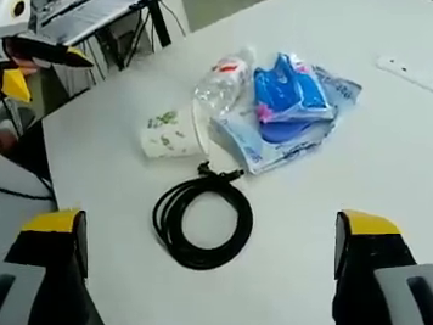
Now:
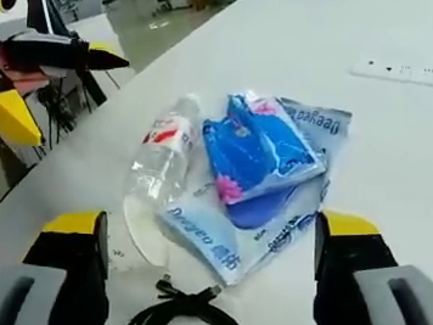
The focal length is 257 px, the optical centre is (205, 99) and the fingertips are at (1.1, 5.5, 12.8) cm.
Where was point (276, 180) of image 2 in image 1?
[298, 111]
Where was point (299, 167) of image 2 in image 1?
[316, 108]
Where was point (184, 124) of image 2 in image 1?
[242, 65]
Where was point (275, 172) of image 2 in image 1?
[299, 103]
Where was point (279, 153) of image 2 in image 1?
[304, 97]
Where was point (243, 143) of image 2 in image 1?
[282, 86]
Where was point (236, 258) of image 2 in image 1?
[259, 157]
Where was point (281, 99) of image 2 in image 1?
[316, 66]
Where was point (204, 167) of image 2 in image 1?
[250, 98]
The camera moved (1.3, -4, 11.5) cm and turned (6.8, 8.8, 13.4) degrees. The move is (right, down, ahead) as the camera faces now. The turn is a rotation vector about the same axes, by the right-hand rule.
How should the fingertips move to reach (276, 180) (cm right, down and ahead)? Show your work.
In image 1: (298, 111)
Lens distortion: too large to triangulate
Depth by eye: about 21.3 cm
Right of the camera: about 6.3 cm
Down from the camera: about 7.2 cm
From the fingertips = (right, down, depth) - fingertips = (6.3, 7.2, 21.3) - (1.1, 5.5, 12.8) = (5.2, 1.7, 8.5) cm
Would the fingertips close on that exact spot? no
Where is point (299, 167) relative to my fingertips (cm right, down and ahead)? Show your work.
In image 1: (316, 108)
Lens distortion: too large to triangulate
Depth by eye: about 21.9 cm
Right of the camera: about 8.7 cm
Down from the camera: about 6.3 cm
From the fingertips = (right, down, depth) - fingertips = (8.7, 6.3, 21.9) - (1.1, 5.5, 12.8) = (7.6, 0.8, 9.1) cm
Would the fingertips close on that exact spot? no
